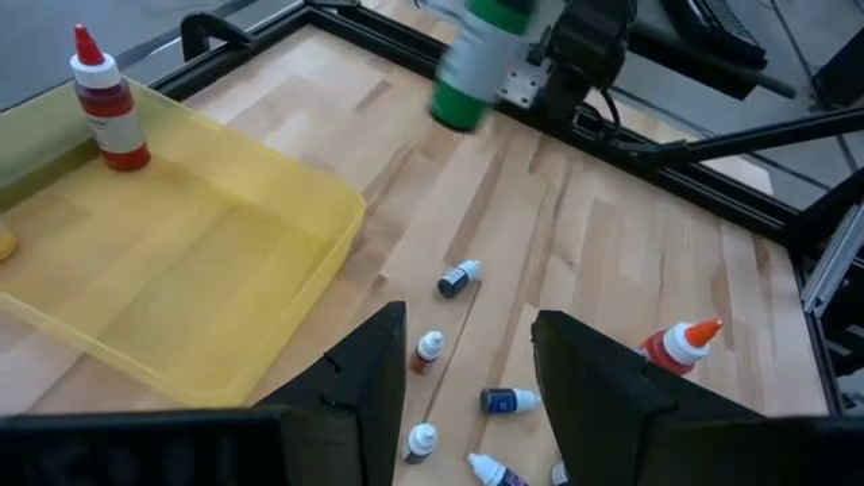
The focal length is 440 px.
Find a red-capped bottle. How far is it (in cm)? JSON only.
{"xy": [103, 92], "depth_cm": 32.5}
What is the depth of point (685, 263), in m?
0.503
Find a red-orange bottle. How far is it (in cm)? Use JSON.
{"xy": [677, 346], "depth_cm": 30.7}
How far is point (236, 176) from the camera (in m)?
0.389
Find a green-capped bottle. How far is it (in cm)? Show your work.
Position in the image: (478, 60)
Opposite edges: (451, 45), (506, 71)
Apparent span = √((506 - 451)² + (71 - 45)²) = 61 px
Actual span ≈ 3.3 cm
Depth = focal length × actual span / apparent span = 440 × 3.3 / 61 = 23.8 cm
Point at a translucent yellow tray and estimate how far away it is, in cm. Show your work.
Position in the image: (176, 263)
Opposite edges: (110, 362), (230, 130)
Apparent span = √((230 - 110)² + (362 - 130)²) = 261 px
Actual span ≈ 19.3 cm
Depth = focal length × actual span / apparent span = 440 × 19.3 / 261 = 32.5 cm
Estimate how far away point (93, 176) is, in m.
0.370
